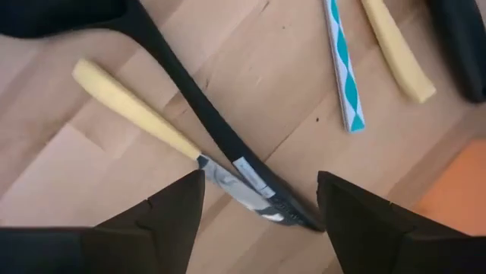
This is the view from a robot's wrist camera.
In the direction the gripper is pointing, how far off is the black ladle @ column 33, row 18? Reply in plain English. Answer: The fingertips would draw level with the black ladle @ column 33, row 18 after a forward move of 8.2cm.
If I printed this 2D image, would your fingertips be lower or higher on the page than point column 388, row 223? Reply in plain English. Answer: In the 2D image, the fingertips appear higher than point column 388, row 223.
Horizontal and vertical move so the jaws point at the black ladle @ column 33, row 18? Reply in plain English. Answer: To center the black ladle @ column 33, row 18 on the tool axis, the gripper moves 14.7cm left and 7.3cm up.
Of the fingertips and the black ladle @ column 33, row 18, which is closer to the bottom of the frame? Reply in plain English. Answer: The fingertips are nearer the bottom of the frame than the black ladle @ column 33, row 18.
